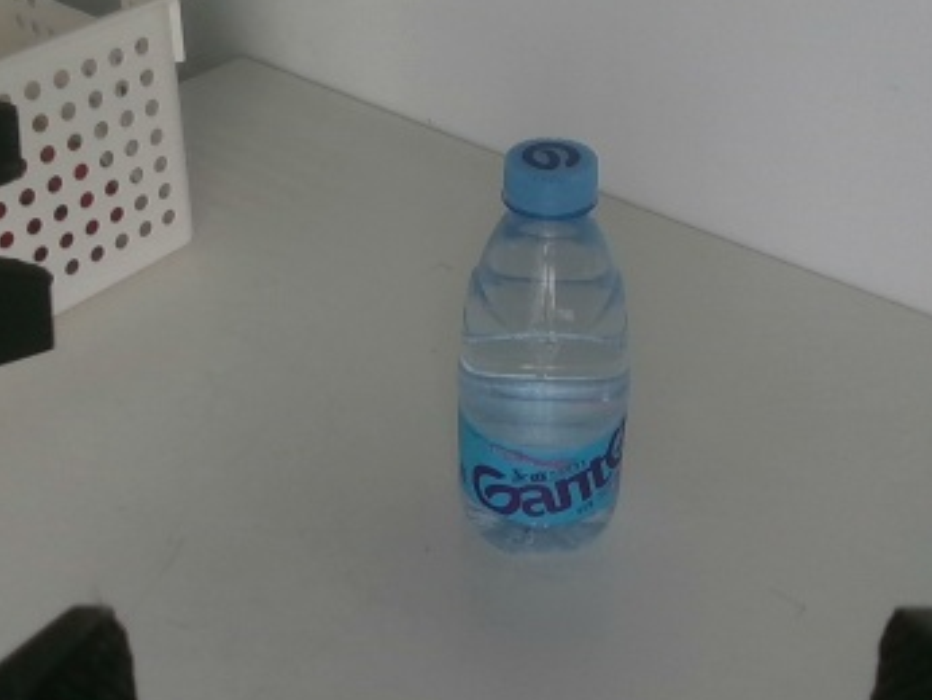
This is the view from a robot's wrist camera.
Any idea how far the bottle located at (x=545, y=308) is from the blue cap located at (x=545, y=170) in centimetres?
Answer:
4.9
